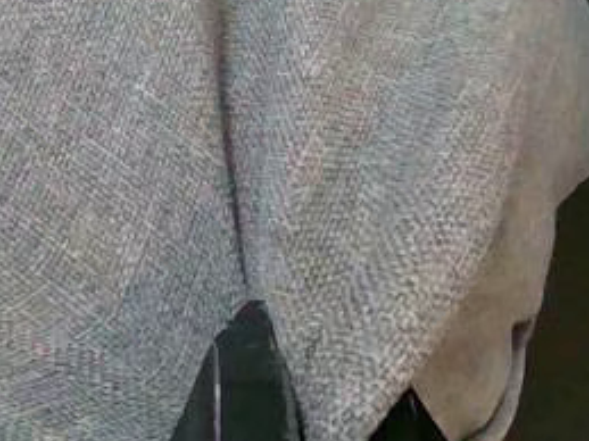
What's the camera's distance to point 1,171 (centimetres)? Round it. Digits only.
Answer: 11
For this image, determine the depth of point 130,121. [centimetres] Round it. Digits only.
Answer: 12
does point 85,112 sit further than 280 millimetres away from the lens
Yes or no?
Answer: no
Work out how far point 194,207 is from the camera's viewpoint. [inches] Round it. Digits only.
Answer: 5
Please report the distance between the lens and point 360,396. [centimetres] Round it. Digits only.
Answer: 8
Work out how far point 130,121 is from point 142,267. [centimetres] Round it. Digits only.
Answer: 2
